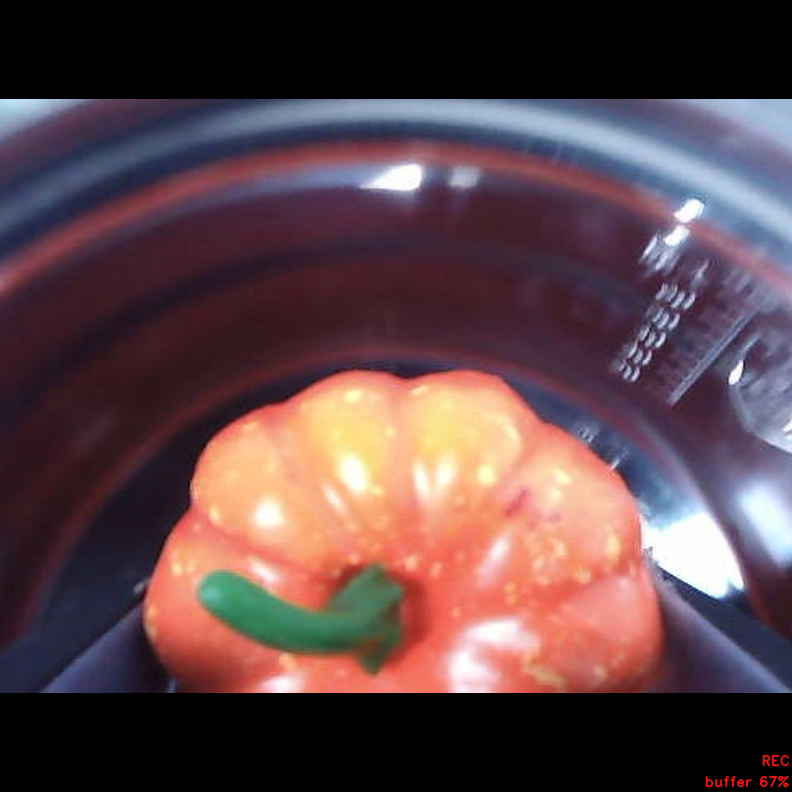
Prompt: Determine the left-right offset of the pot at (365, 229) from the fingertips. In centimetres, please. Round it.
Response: Left 1 cm.

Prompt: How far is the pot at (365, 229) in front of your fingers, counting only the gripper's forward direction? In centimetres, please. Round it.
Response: 6 cm.

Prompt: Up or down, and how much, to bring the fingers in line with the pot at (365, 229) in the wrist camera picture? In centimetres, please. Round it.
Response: Up 6 cm.

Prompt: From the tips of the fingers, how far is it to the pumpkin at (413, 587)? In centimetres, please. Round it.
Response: 3 cm.

